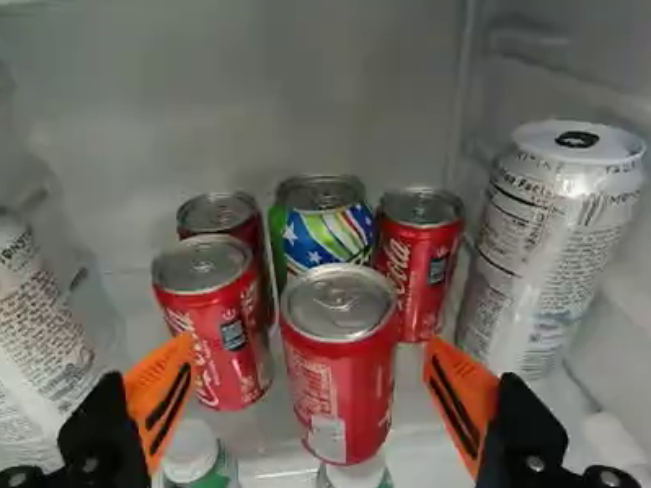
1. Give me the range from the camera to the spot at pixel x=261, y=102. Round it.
The camera is 37cm from the spot at pixel x=261, y=102.
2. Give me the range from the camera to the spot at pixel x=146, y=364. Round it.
The camera is 15cm from the spot at pixel x=146, y=364.
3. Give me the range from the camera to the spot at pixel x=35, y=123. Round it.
The camera is 34cm from the spot at pixel x=35, y=123.
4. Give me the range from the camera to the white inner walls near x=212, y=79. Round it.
The camera is 35cm from the white inner walls near x=212, y=79.
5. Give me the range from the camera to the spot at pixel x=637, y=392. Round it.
The camera is 20cm from the spot at pixel x=637, y=392.
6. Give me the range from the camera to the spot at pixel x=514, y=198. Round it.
The camera is 19cm from the spot at pixel x=514, y=198.
